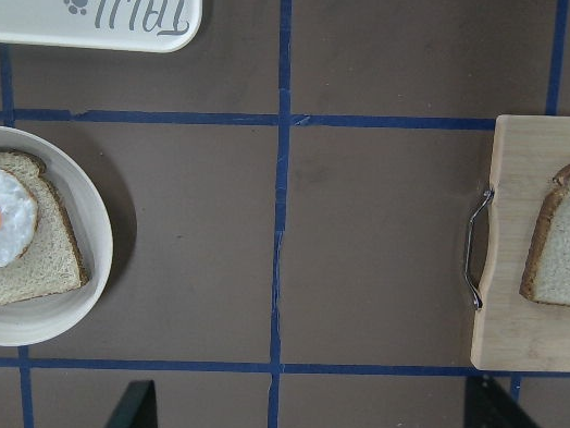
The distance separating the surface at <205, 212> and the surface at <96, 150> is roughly 0.11 m.
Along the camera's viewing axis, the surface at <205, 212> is 0.46 m out.
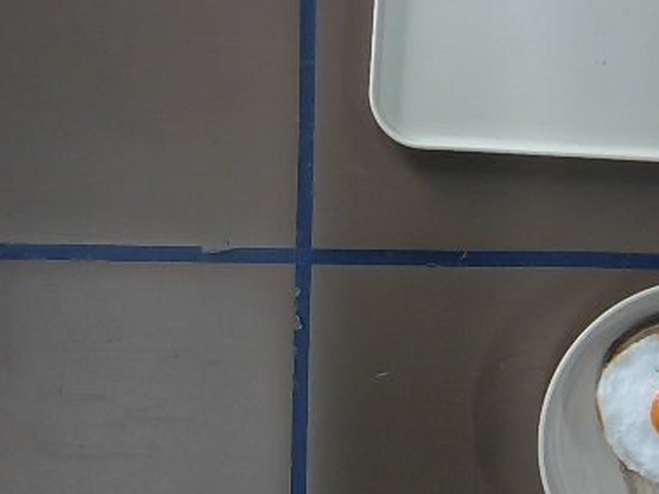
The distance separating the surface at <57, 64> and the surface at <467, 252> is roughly 0.28 m.
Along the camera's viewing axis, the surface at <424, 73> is 0.50 m out.
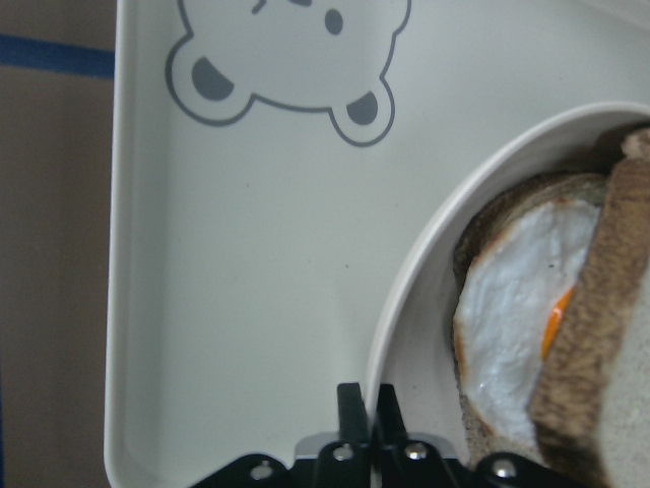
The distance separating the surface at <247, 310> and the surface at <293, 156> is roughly 0.07 m.
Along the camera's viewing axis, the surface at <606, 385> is 0.15 m out.
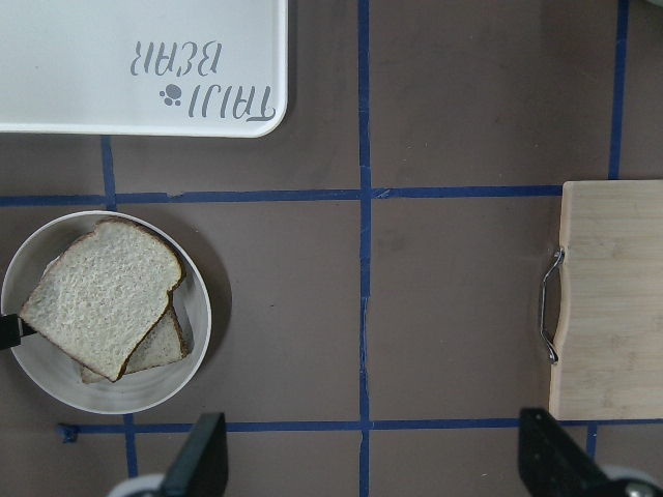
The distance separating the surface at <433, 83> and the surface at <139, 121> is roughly 0.28 m.
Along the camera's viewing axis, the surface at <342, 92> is 0.45 m out.
